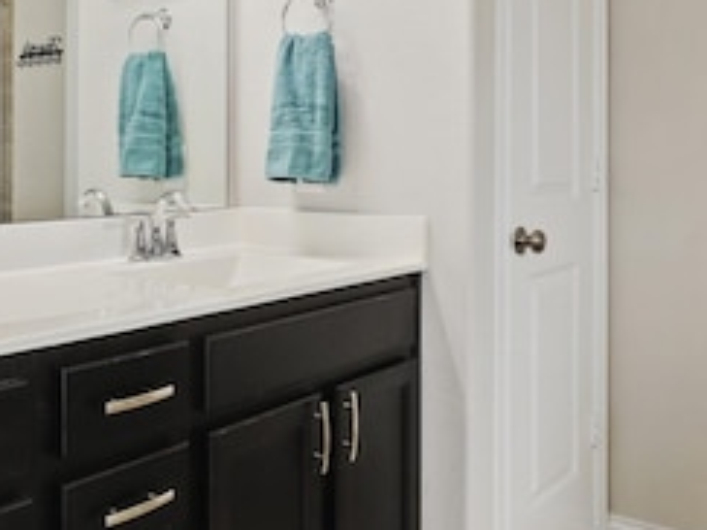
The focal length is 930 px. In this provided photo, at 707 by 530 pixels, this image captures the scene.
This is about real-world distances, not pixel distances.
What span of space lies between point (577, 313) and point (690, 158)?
53cm

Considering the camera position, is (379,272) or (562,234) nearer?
(379,272)

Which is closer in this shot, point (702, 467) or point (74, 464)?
point (74, 464)

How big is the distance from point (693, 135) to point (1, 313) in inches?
76.5

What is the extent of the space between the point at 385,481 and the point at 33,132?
3.45 ft

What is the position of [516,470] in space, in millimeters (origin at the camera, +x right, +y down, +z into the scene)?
(362, 467, 2381)

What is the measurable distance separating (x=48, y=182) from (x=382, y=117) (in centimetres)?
78

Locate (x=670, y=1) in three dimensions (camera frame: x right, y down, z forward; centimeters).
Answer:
(86, -74, 270)

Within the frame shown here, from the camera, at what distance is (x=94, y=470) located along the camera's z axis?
137cm

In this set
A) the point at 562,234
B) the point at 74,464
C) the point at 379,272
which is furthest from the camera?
the point at 562,234

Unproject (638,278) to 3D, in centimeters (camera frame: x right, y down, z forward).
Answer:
(78, 2, 284)

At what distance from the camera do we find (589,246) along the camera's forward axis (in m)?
2.75

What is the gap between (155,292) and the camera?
5.42 ft

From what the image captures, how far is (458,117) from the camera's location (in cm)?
208

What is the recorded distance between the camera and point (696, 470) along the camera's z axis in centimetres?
282

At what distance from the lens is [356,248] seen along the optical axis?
2.24m

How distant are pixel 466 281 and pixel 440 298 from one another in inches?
3.1

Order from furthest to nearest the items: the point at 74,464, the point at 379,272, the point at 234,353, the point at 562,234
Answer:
the point at 562,234 > the point at 379,272 > the point at 234,353 > the point at 74,464

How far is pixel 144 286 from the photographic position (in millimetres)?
1764

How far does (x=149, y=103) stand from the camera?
2161 millimetres

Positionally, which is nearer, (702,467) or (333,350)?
(333,350)

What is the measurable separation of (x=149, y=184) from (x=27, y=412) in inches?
40.2

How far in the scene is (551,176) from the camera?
8.13 feet
